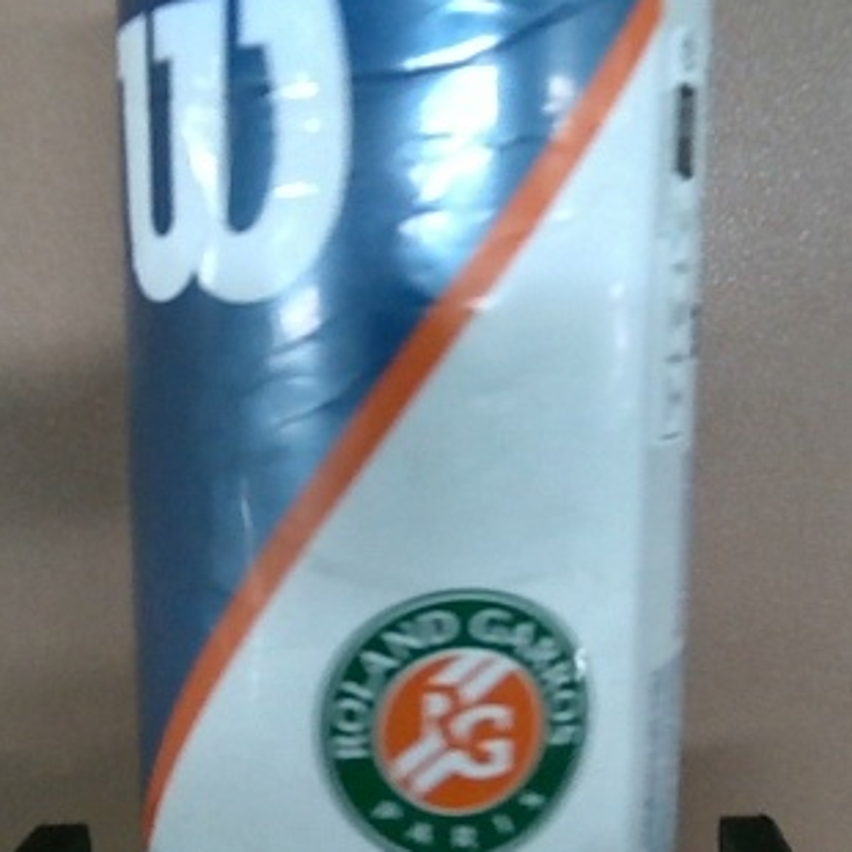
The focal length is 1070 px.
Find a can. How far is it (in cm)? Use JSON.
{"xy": [413, 12], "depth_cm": 9.8}
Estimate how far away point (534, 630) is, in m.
0.110
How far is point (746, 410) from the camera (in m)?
0.182
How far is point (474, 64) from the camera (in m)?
0.100
